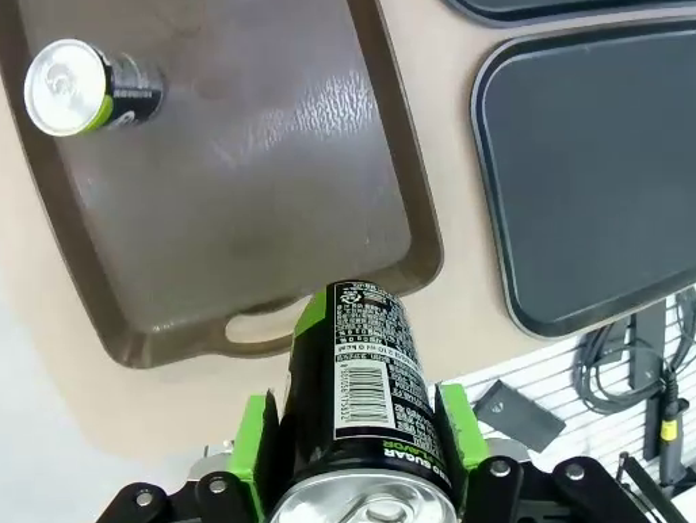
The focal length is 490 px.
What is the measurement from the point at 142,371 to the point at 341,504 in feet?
1.188

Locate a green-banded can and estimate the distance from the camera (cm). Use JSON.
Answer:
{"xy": [73, 86], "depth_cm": 22.0}

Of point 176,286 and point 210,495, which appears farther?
point 176,286

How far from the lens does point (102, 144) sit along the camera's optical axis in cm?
33.9

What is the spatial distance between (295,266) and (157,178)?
5.09 inches

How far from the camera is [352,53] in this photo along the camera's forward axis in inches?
13.36

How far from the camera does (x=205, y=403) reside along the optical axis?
0.423 m

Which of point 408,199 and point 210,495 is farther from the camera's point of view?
point 408,199

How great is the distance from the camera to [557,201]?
394 mm

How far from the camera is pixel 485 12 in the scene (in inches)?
13.31

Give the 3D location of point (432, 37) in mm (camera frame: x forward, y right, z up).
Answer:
(343, 64, 171)

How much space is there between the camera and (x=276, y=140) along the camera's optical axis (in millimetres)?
354

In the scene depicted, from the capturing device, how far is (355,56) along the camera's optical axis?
34.0cm

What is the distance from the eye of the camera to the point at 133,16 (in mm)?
311

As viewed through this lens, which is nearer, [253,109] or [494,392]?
[253,109]

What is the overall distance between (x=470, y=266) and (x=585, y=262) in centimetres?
11.6

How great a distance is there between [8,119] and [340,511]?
396 mm

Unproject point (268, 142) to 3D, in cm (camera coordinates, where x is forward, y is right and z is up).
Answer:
(35.4, -5.9, 8.9)
